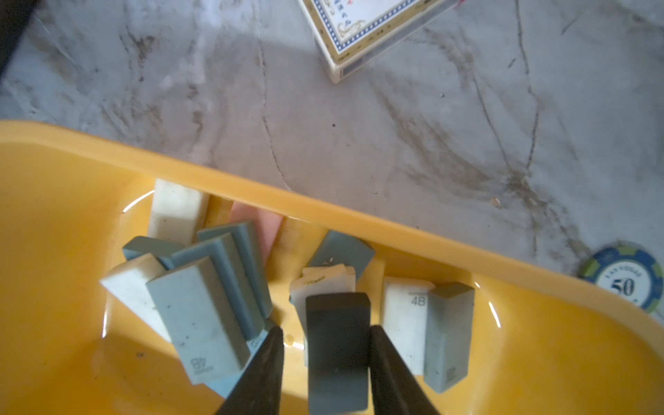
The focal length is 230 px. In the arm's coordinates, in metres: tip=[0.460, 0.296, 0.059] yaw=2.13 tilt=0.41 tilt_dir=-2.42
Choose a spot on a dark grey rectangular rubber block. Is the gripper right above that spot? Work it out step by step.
Dark grey rectangular rubber block: pixel (338, 351)
Where the gripper would land: (328, 339)
Gap right in the picture ≈ 0.004 m
Gap up in the picture ≈ 0.000 m
Picture right, in the arm's axes = (cos(yaw), sin(yaw)) = (cos(2.13), sin(2.13)) = (-0.531, 0.848)
Picture up, in the arm's axes = (-sin(yaw), cos(yaw)) = (-0.848, -0.531)
Move = gap right × picture right + gap up × picture up = 0.004 × (-0.531, 0.848) + 0.000 × (-0.848, -0.531) = (-0.002, 0.003) m
New position = tip + move = (0.460, 0.296) + (-0.002, 0.003) = (0.458, 0.299) m
Length of the move = √((-0.002)² + 0.003²) = 0.004 m
Lined up (within 0.02 m)? 0.004 < 0.02, so yes
